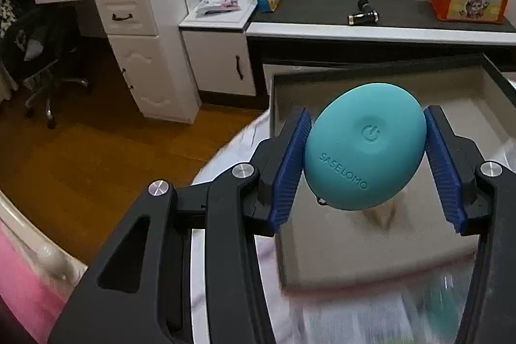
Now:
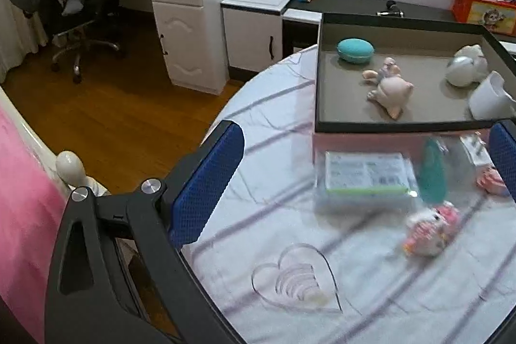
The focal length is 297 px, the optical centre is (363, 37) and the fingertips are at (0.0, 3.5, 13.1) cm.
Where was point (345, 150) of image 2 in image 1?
[327, 301]
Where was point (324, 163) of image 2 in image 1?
[302, 323]
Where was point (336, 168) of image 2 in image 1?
[318, 329]
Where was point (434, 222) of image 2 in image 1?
out of view
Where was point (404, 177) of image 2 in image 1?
[407, 328]
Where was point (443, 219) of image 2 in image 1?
out of view
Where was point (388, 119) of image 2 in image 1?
[376, 229]
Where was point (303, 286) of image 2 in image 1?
out of view
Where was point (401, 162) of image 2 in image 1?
[401, 307]
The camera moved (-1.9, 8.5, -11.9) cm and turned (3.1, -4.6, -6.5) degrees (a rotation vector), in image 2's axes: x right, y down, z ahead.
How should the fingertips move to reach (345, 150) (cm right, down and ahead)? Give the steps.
Match in image 1: (327, 301)
Lens distortion: too large to triangulate
Depth by eye: about 25.8 cm
Right of the camera: about -1.6 cm
Down from the camera: about 10.4 cm
From the fingertips = (right, down, depth) - fingertips = (-1.6, 10.4, 25.8) - (0.0, 3.5, 13.1) = (-1.6, 6.9, 12.7) cm
Between the fingers? no
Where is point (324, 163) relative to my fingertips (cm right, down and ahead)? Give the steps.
Match in image 1: (302, 323)
Lens distortion: too large to triangulate
Depth by eye: about 23.9 cm
Right of the camera: about -3.3 cm
Down from the camera: about 10.9 cm
From the fingertips = (right, down, depth) - fingertips = (-3.3, 10.9, 23.9) - (0.0, 3.5, 13.1) = (-3.3, 7.4, 10.8) cm
Between the fingers? no
